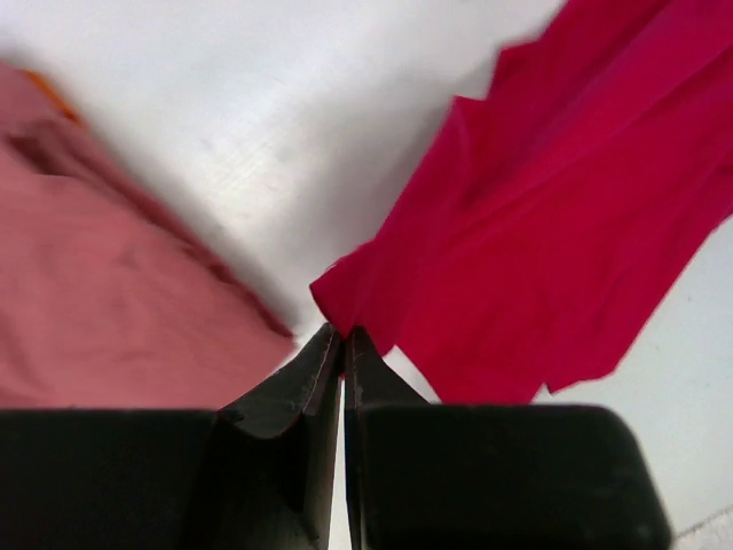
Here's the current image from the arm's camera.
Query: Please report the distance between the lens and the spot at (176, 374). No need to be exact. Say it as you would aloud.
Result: ten inches
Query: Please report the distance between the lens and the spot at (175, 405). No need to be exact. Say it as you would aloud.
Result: ten inches
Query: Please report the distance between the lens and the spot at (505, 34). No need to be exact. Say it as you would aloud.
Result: ten inches
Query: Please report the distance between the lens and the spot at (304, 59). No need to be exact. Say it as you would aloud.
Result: ten inches
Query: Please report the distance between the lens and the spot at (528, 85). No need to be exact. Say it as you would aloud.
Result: ten inches
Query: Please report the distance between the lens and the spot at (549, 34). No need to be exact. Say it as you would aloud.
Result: ten inches
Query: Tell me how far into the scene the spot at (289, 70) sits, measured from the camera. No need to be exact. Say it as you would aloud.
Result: ten inches
